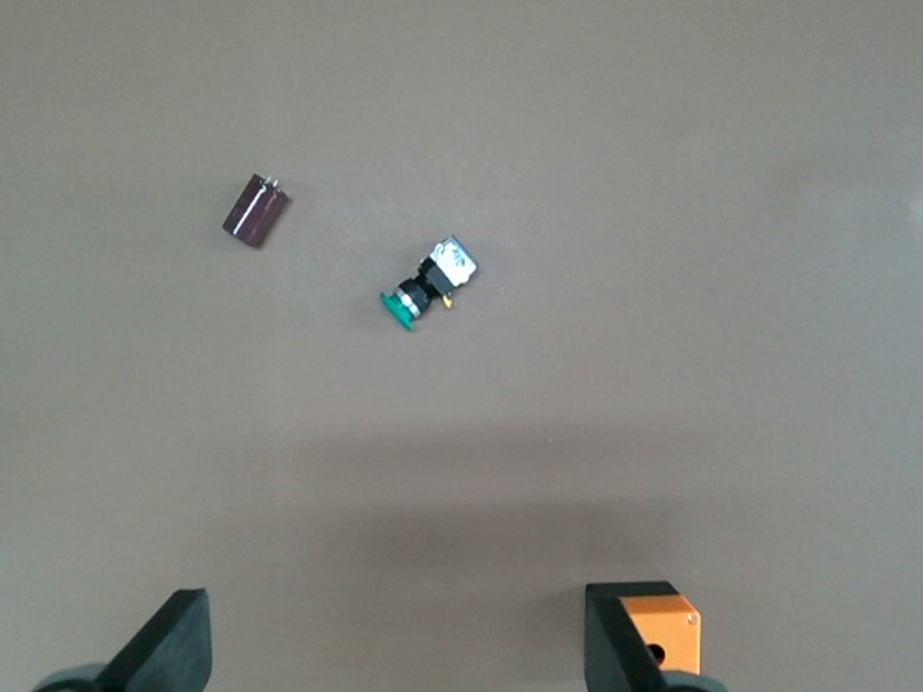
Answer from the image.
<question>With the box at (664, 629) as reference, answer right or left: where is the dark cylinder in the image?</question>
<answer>Left</answer>
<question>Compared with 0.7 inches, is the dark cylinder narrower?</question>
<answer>Nope</answer>
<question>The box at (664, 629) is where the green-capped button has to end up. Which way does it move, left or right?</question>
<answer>Right</answer>
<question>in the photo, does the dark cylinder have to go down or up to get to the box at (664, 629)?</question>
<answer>Down</answer>
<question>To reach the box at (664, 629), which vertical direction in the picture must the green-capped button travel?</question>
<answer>Down</answer>
